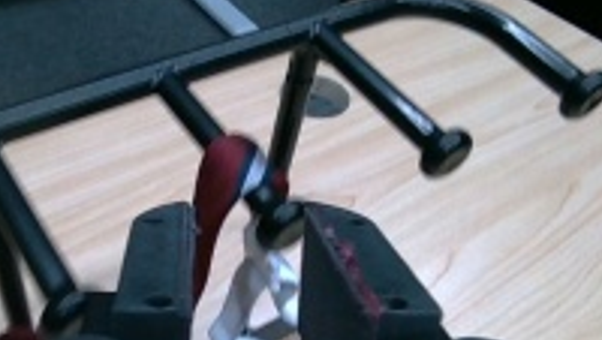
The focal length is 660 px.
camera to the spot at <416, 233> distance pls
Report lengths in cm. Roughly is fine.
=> ~39 centimetres
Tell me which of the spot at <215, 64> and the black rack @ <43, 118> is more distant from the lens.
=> The spot at <215, 64>
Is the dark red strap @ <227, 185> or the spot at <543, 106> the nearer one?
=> The dark red strap @ <227, 185>
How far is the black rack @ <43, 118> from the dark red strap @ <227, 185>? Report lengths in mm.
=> ~47 millimetres
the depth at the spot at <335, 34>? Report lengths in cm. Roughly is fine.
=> ~17 centimetres
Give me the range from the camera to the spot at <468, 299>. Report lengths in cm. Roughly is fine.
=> ~36 centimetres
